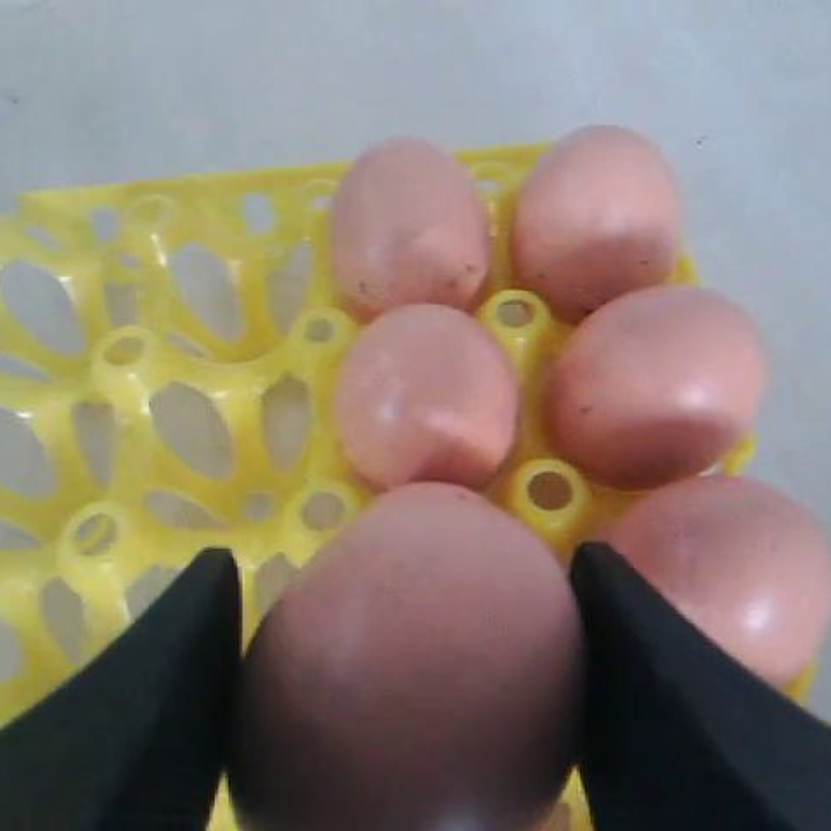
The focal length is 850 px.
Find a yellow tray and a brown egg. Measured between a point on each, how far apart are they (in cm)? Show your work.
Yellow tray: at (144, 364), depth: about 21.4 cm
Brown egg: at (409, 700), depth: about 9.1 cm
Difference across the image: about 7.6 cm
Depth difference = 21.4 - 9.1 = 12.3 cm
Straight-line distance = sqrt(difference across the image^2 + depth difference^2) = sqrt(7.6^2 + 12.3^2) = 14.5 cm
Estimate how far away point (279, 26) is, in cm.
36.4
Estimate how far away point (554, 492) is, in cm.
19.1
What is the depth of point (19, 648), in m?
0.214
